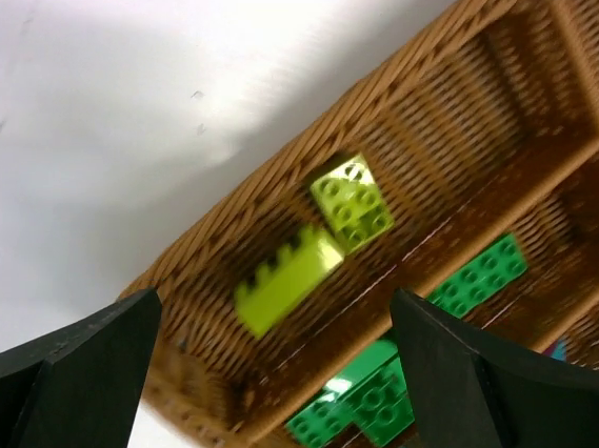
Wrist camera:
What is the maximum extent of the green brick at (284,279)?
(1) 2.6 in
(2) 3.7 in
1
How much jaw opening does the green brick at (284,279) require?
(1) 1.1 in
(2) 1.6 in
1
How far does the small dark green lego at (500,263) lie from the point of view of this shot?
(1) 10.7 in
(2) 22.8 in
1
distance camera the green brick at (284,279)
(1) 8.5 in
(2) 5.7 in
1
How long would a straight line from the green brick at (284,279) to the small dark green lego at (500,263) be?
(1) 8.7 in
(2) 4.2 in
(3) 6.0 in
3
